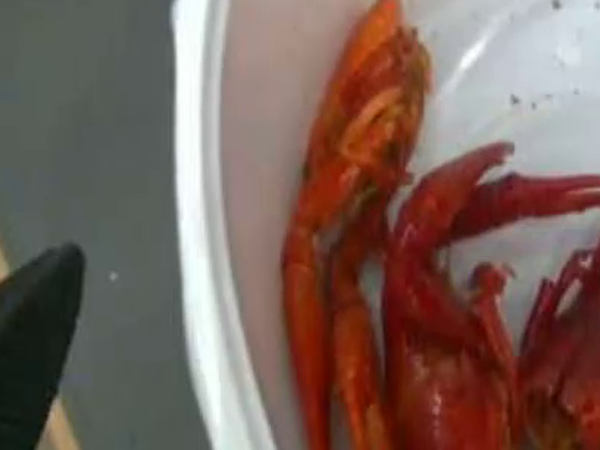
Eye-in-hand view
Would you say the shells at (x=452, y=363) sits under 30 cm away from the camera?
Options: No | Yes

Yes

